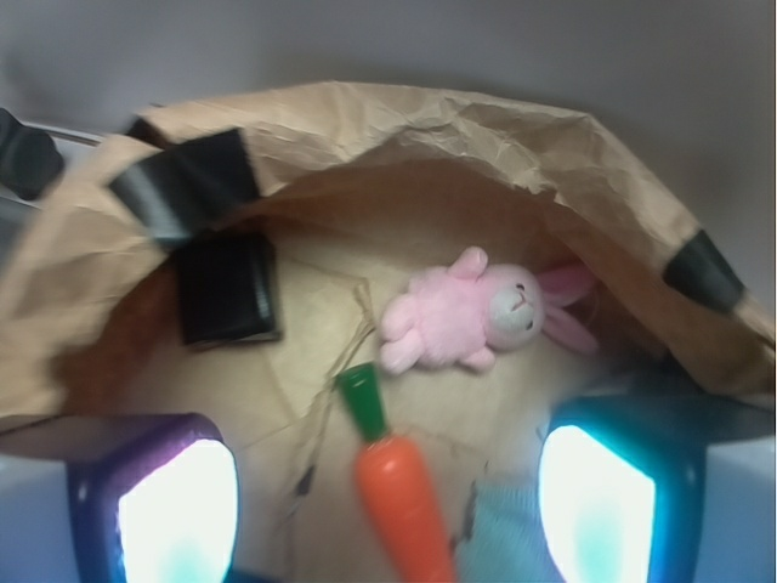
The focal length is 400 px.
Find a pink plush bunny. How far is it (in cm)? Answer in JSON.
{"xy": [468, 309], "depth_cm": 16.4}
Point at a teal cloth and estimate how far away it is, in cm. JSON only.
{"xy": [503, 547], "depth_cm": 16.1}
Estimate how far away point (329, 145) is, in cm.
11.6
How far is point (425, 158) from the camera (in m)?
0.125
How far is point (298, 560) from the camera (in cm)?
16.6
